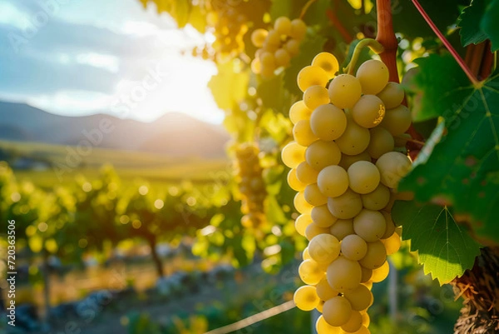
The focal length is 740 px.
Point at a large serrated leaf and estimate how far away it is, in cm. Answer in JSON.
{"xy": [436, 239], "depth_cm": 39.9}
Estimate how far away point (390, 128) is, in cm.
37.8
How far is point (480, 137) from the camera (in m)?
0.324
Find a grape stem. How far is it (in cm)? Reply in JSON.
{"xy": [359, 49], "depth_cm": 37.2}
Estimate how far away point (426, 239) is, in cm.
39.7
